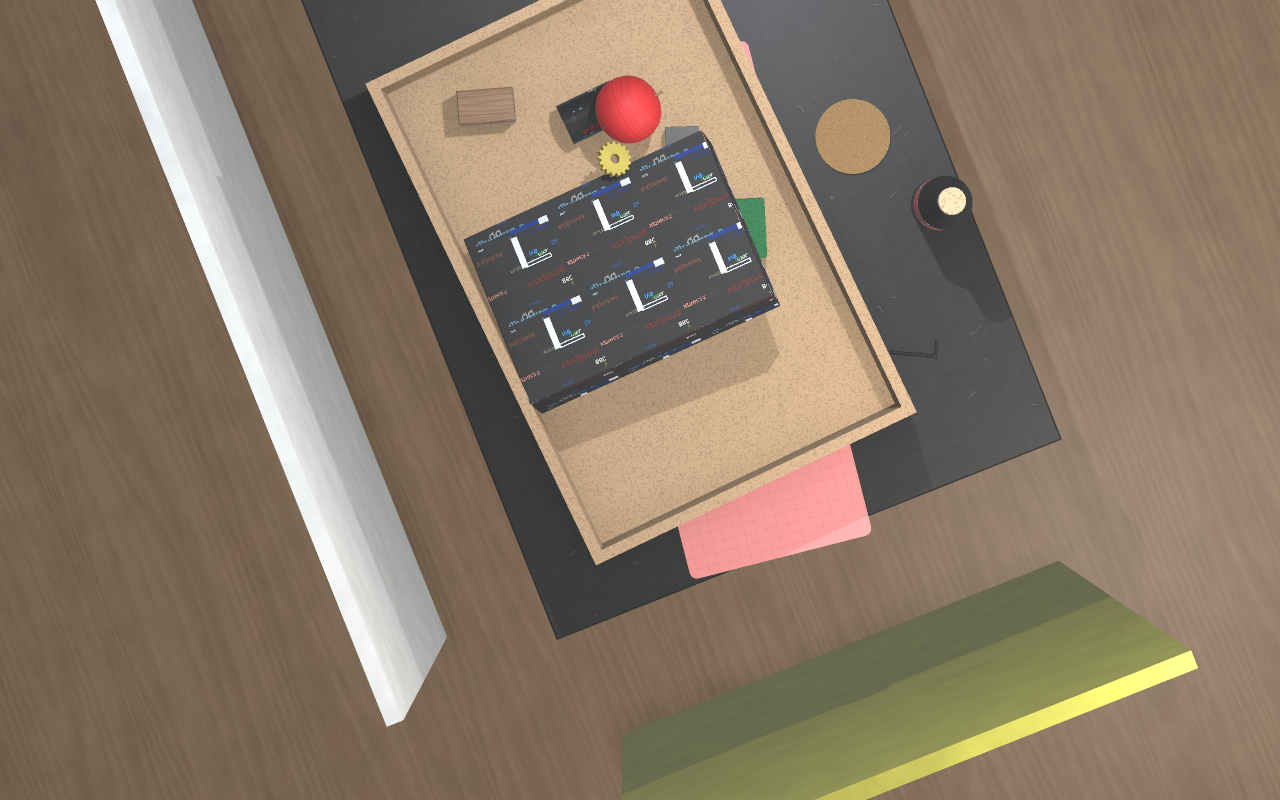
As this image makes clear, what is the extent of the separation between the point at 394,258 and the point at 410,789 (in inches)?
28.96

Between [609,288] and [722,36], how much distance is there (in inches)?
12.52

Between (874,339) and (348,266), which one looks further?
(348,266)

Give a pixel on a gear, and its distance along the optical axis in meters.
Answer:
(607, 161), 4.596 meters

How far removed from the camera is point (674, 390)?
4.70 m

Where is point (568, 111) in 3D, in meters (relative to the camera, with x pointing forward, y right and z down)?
(4.646, -0.082, -0.329)

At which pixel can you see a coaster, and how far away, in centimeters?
(852, 136), 469.2 centimeters

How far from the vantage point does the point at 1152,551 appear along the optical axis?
221.92 inches

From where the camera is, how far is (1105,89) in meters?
5.62

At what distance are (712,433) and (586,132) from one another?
37.7 cm

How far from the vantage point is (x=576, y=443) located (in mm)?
4703

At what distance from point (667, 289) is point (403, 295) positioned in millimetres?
1110

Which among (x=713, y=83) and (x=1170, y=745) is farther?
(x=1170, y=745)

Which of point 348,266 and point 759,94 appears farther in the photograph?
point 348,266

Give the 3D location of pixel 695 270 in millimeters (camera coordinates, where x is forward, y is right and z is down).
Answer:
(4572, 62, -145)

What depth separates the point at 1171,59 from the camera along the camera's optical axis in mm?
5616

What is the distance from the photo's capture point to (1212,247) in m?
5.62

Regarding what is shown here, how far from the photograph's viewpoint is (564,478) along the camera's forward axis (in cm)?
458.7

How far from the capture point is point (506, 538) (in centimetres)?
563.6
